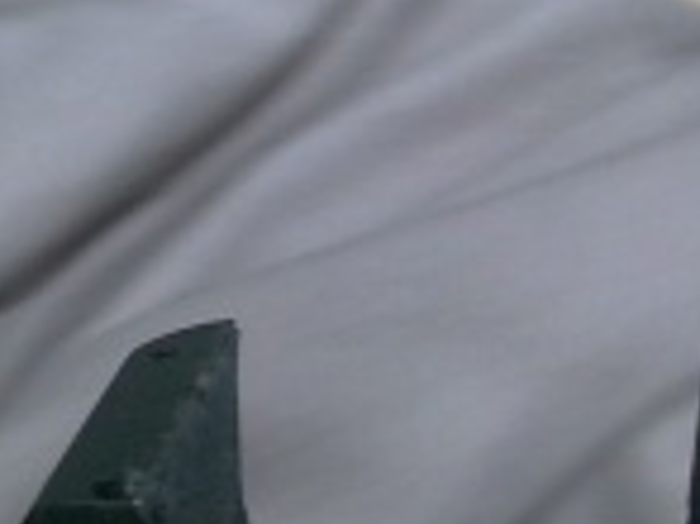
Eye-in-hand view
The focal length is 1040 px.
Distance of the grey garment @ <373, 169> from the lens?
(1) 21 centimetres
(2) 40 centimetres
1

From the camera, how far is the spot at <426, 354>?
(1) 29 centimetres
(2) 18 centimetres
2

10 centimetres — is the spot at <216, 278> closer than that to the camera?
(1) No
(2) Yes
1

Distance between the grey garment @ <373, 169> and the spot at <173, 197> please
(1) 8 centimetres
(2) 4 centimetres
2

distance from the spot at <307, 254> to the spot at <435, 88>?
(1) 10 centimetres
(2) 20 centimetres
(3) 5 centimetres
3

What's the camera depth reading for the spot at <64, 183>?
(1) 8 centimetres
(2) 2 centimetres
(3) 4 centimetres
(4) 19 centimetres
4

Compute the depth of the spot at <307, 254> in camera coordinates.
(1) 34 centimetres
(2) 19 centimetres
2

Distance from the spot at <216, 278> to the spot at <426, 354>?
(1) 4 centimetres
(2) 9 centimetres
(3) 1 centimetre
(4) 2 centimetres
1

